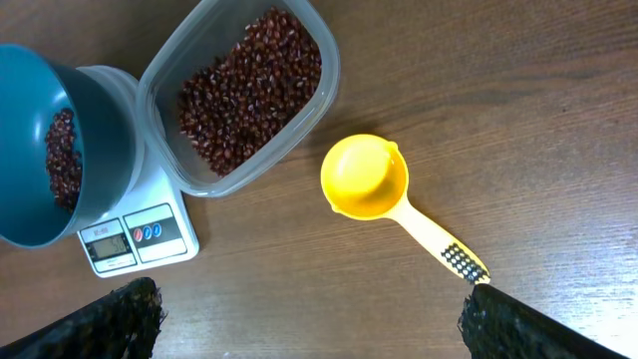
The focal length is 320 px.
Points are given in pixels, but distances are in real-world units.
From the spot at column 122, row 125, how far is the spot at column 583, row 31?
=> 363 mm
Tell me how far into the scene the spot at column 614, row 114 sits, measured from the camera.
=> 213 mm
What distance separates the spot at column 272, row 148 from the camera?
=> 221 mm
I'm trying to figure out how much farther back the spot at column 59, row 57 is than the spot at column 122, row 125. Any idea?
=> 97 mm
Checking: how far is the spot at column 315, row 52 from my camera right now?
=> 238 mm
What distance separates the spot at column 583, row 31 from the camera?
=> 214 mm
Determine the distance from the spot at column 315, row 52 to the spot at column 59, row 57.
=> 345 mm
